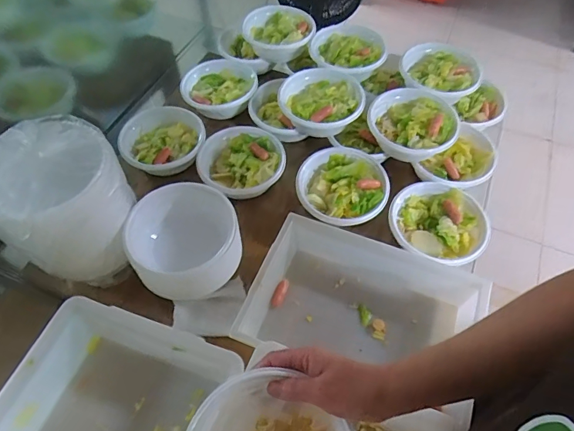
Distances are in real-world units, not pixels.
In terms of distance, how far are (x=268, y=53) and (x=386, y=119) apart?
30.5 centimetres

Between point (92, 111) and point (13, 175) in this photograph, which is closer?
point (13, 175)

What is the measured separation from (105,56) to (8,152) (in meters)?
0.472

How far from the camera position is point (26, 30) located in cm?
97.6

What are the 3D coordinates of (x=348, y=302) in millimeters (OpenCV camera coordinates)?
(104, 146, 713)

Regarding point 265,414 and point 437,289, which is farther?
point 437,289

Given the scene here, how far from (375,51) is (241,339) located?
0.641 metres

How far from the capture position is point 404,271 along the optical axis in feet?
2.259

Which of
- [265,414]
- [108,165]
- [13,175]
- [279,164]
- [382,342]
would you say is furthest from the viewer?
[279,164]

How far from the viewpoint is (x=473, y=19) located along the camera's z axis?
1.949 metres

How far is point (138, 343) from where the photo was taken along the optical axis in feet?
2.081

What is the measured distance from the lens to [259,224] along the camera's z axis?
0.804 metres

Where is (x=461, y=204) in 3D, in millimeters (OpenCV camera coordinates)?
(319, -20, 766)

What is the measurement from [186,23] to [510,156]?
4.634ft

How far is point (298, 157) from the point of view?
932 mm

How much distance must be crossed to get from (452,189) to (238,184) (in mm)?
401

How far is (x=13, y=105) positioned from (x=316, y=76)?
643 millimetres

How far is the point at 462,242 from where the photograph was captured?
0.721 meters

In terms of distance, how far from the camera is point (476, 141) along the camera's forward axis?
0.858 meters

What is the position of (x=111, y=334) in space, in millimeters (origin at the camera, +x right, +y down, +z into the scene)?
(-265, 180, 647)

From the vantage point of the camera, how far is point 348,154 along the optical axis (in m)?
0.812

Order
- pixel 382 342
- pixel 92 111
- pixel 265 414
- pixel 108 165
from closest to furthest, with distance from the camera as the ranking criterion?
1. pixel 265 414
2. pixel 108 165
3. pixel 382 342
4. pixel 92 111
